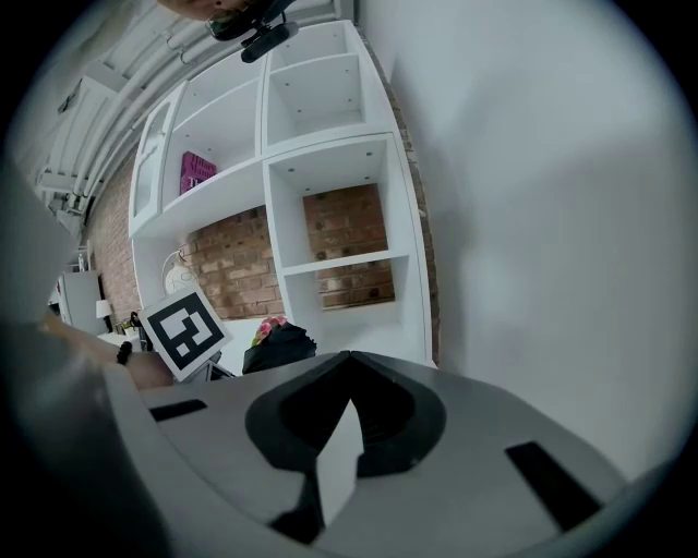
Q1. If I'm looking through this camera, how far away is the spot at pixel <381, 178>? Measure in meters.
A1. 0.436 m.

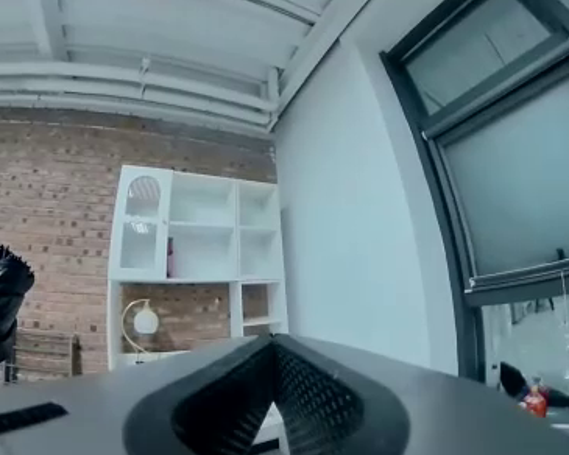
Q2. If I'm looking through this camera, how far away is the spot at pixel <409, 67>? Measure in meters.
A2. 1.390 m.

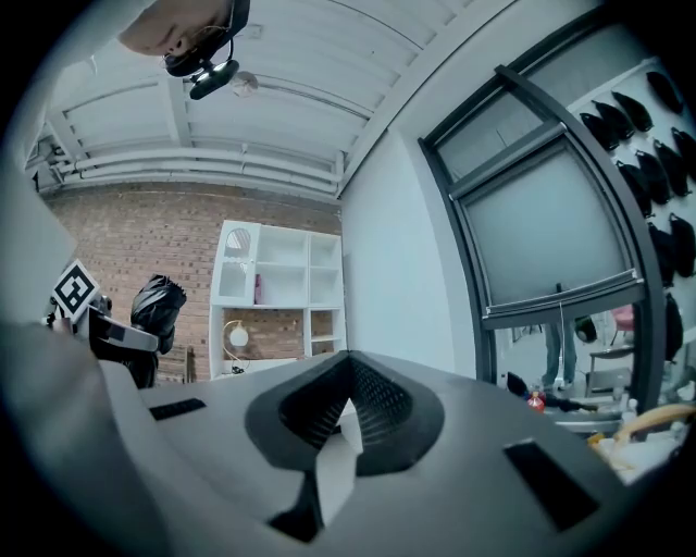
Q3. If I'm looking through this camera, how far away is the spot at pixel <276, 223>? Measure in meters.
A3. 1.678 m.

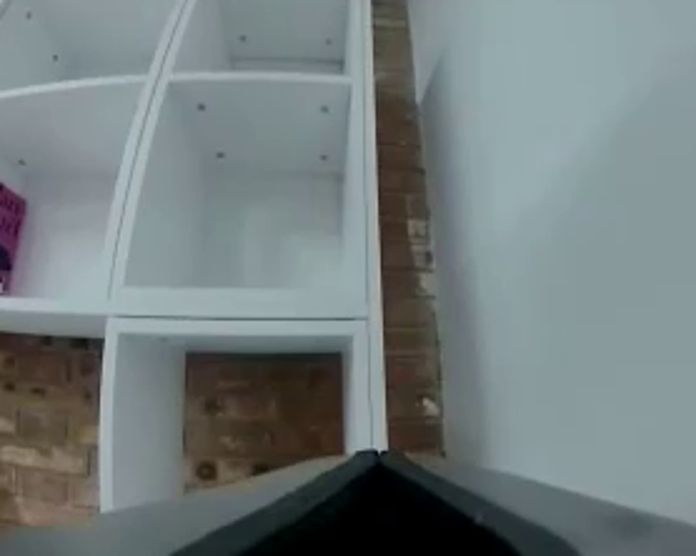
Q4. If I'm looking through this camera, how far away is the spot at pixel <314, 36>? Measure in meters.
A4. 0.748 m.

